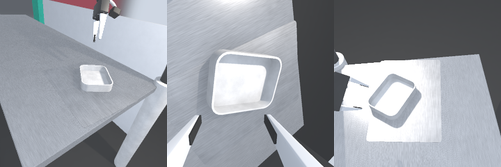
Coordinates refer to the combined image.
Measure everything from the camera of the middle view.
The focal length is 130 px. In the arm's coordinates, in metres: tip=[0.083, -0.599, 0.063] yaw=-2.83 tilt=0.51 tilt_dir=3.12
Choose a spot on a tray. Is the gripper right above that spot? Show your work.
Tray: at (241, 81)
Spot straight below the gripper: (197, 77)
Offset right in the picture ~ 0.093 m
Offset up in the picture ~ -0.024 m
Picture right, in the arm's axes = (cos(yaw), sin(yaw)) = (cos(-2.83), sin(-2.83)) = (-0.952, -0.307)
Picture up, in the arm's axes = (-sin(yaw), cos(yaw)) = (0.307, -0.952)
Move = offset right * picture right + offset up * picture up = 0.093 * (-0.952, -0.307) + (-0.024) * (0.307, -0.952) = (-0.096, -0.006) m
Goal = tip + move = (0.083, -0.599) + (-0.096, -0.006) = (-0.013, -0.605) m
Distance to move = sqrt((-0.096)**2 + (-0.006)**2) = 0.096 m
Lined up (within 0.02 m)? 0.096 >= 0.02, so no
